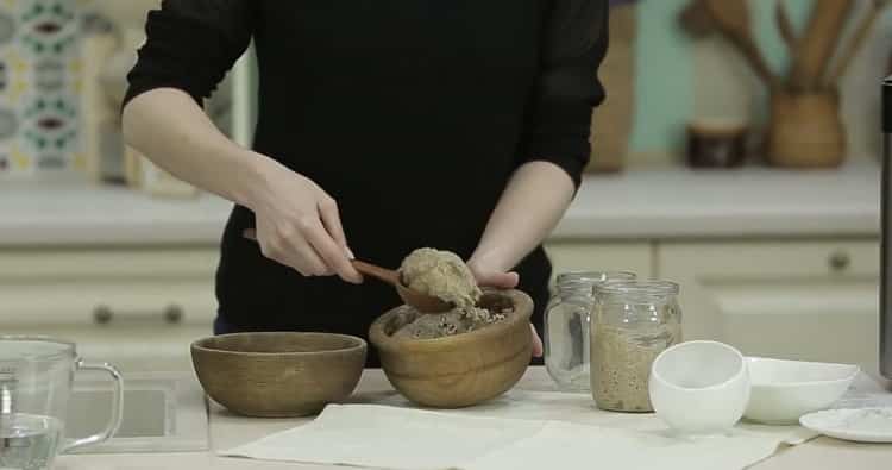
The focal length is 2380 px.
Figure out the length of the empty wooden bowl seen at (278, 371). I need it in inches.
6.5

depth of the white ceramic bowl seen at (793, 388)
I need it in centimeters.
232.9

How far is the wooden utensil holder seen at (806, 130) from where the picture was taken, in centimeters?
425.5

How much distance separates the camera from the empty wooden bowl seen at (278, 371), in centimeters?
235.3

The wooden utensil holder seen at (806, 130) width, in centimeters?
13.5

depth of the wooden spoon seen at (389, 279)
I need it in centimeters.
244.7

